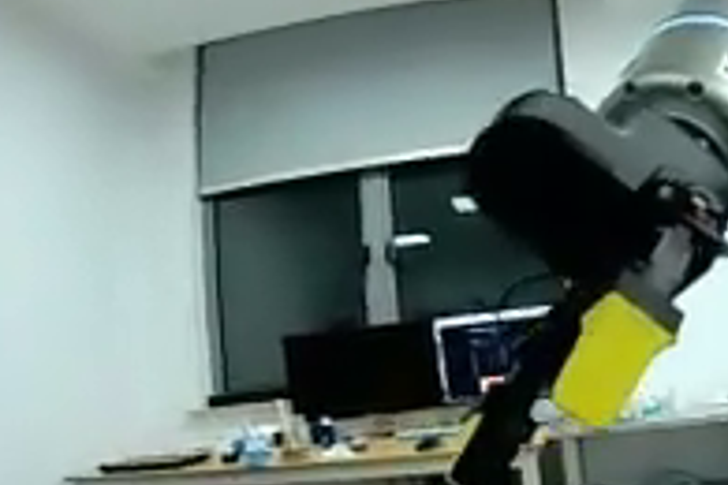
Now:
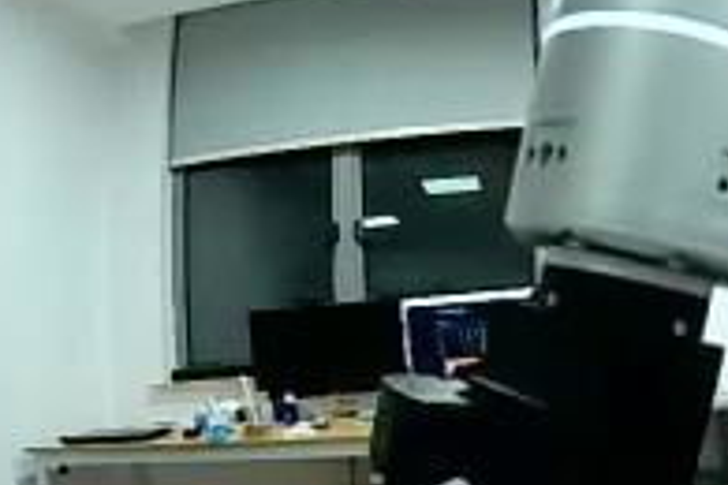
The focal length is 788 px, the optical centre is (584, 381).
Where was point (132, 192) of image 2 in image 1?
[163, 221]
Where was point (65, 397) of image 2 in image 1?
[103, 425]
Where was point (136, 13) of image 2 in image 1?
[160, 44]
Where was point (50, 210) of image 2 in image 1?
[81, 242]
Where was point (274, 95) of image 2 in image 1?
[300, 120]
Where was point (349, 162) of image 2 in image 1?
[377, 184]
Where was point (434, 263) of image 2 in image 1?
[468, 279]
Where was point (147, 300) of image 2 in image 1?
[181, 327]
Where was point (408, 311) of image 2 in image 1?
[441, 331]
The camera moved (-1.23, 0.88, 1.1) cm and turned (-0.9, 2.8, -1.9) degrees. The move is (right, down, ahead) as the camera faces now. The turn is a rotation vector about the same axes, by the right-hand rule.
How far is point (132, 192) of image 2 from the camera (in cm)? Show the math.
In image 1: (163, 221)
Lens distortion: too large to triangulate
Depth by eye ≈ 288.8 cm
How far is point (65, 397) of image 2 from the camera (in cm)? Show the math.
In image 1: (103, 425)
Lens distortion: too large to triangulate
Depth by eye ≈ 250.6 cm
